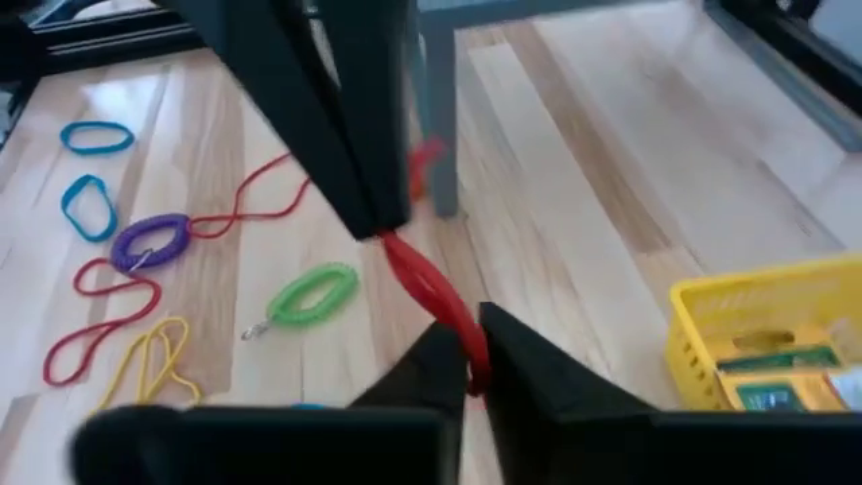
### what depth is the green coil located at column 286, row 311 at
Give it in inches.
11.2

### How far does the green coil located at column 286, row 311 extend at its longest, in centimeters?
6.1

